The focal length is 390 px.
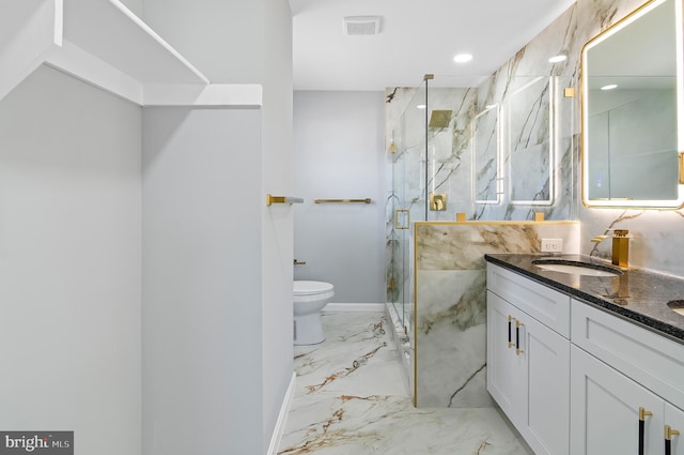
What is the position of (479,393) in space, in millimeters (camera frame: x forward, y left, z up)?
(2215, -785, -947)

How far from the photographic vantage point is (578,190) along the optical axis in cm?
220

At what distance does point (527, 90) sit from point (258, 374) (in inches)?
88.0

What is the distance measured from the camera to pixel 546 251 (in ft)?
7.14

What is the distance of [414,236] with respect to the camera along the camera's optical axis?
2254 mm

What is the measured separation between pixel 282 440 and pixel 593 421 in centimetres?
136

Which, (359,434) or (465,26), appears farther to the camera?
(465,26)

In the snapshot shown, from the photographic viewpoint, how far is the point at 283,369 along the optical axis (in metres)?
2.09

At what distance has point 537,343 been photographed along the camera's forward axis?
164 centimetres

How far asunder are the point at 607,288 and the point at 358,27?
2181 millimetres

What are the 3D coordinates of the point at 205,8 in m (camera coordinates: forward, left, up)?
(1.52, 0.54, 0.86)

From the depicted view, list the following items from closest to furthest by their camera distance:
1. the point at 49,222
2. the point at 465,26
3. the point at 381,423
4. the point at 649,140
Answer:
the point at 49,222 → the point at 649,140 → the point at 381,423 → the point at 465,26

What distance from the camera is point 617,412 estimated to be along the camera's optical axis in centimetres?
115

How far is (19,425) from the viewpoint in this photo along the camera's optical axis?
0.98m

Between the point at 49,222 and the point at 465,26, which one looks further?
the point at 465,26

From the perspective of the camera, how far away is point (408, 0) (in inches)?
91.1

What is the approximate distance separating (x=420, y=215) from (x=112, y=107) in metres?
1.71

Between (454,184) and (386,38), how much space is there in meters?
1.26

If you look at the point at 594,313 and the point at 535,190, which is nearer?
the point at 594,313

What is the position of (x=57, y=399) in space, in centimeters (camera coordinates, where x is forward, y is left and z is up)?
(108, 80, -48)

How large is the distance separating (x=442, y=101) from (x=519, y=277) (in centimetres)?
123

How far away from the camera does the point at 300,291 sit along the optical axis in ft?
10.2

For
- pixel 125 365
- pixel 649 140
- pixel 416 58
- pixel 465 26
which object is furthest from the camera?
pixel 416 58
